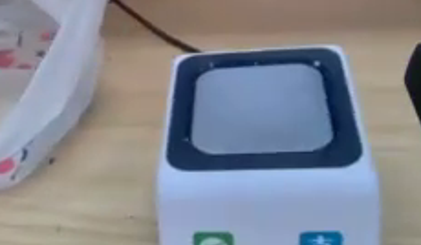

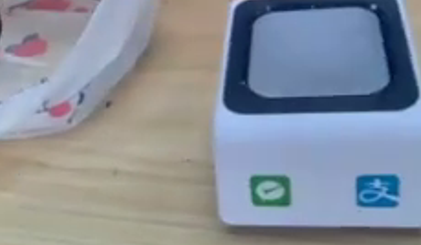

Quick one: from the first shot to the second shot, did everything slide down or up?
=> up
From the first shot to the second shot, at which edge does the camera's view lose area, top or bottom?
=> top
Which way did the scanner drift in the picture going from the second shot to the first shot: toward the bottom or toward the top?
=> toward the bottom
